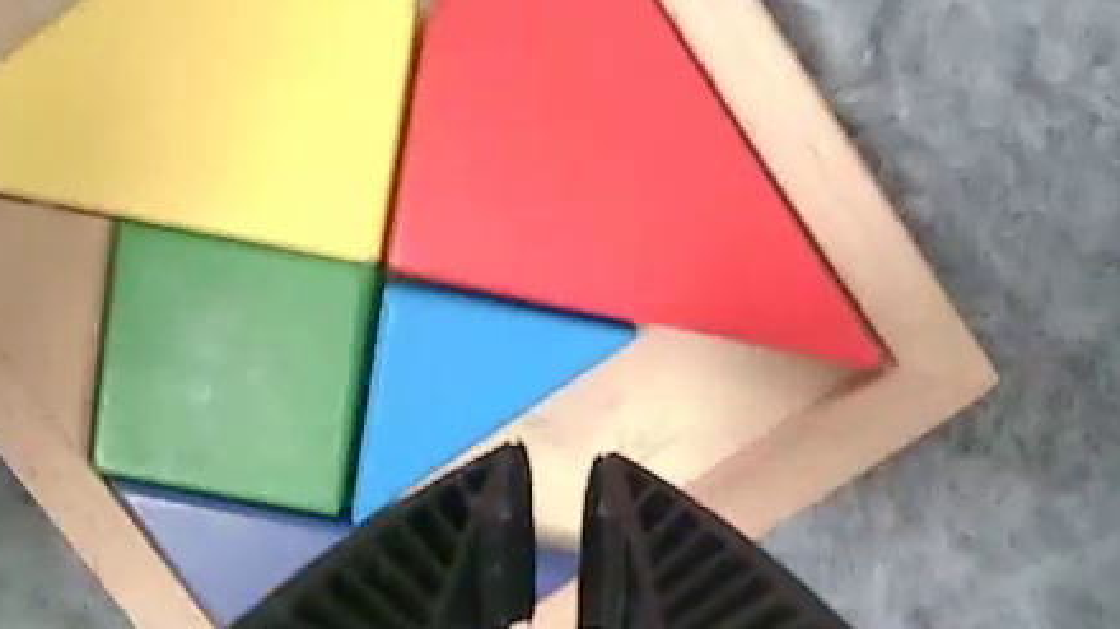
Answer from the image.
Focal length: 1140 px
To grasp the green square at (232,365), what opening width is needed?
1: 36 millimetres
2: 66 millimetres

1

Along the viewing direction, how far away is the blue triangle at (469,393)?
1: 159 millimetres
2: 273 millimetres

1

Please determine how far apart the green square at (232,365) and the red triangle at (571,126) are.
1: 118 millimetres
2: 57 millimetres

2

